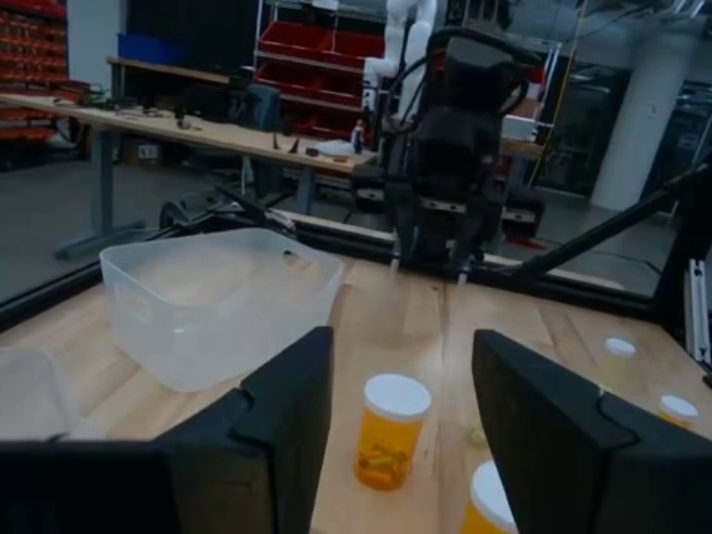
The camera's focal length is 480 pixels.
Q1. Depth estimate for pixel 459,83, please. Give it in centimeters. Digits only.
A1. 42.4

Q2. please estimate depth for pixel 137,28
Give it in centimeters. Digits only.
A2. 381.7

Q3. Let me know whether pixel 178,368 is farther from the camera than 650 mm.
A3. Nope.

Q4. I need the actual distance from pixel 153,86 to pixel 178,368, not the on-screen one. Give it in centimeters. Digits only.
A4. 372.1

